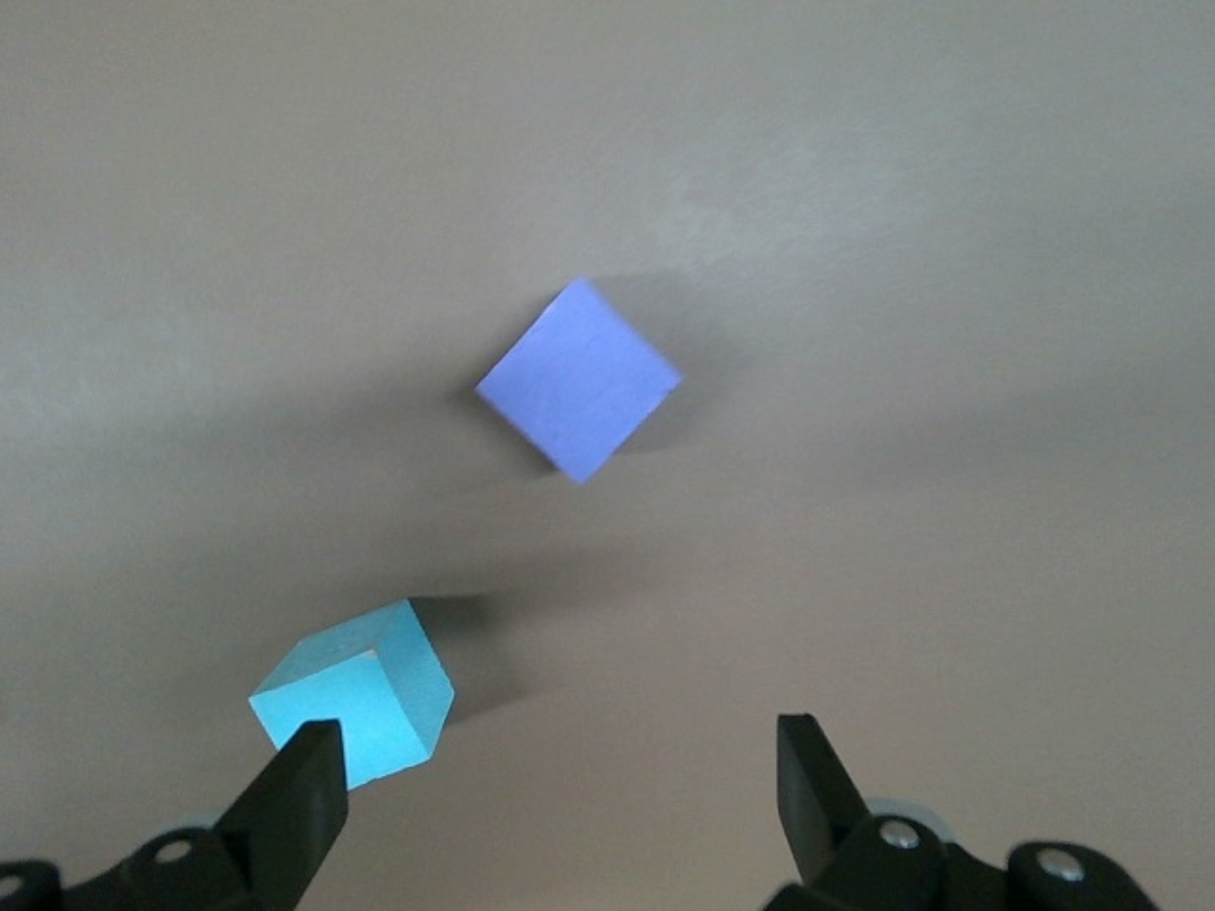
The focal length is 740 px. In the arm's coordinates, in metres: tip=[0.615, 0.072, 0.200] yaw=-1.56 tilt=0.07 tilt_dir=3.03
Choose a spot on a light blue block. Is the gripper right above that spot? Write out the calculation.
Light blue block: pixel (363, 693)
Spot straight below the gripper: (589, 502)
Gap right in the image ≈ -0.097 m
Gap up in the image ≈ -0.068 m
Image right, in the arm's axes = (cos(yaw), sin(yaw)) = (cos(-1.56), sin(-1.56)) = (0.011, -1.000)
Image up, in the arm's axes = (-sin(yaw), cos(yaw)) = (1.000, 0.011)
Move = gap right × image right + gap up × image up = -0.097 × (0.011, -1.000) + (-0.068) × (1.000, 0.011) = (-0.069, 0.096) m
Goal = tip + move = (0.615, 0.072) + (-0.069, 0.096) = (0.546, 0.168) m
Distance to move = √((-0.069)² + 0.096²) = 0.118 m
Lined up (within 0.02 m)? 0.118 ≥ 0.02, so no
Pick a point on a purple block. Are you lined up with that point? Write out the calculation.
Purple block: pixel (579, 380)
Spot straight below the gripper: (589, 502)
Gap right in the image ≈ -0.001 m
Gap up in the image ≈ 0.065 m
Image right, in the arm's axes = (cos(yaw), sin(yaw)) = (cos(-1.56), sin(-1.56)) = (0.011, -1.000)
Image up, in the arm's axes = (-sin(yaw), cos(yaw)) = (1.000, 0.011)
Move = gap right × image right + gap up × image up = -0.001 × (0.011, -1.000) + 0.065 × (1.000, 0.011) = (0.065, 0.002) m
Goal = tip + move = (0.615, 0.072) + (0.065, 0.002) = (0.680, 0.074) m
Distance to move = √(0.065² + 0.002²) = 0.065 m
Lined up (within 0.02 m)? 0.065 ≥ 0.02, so no
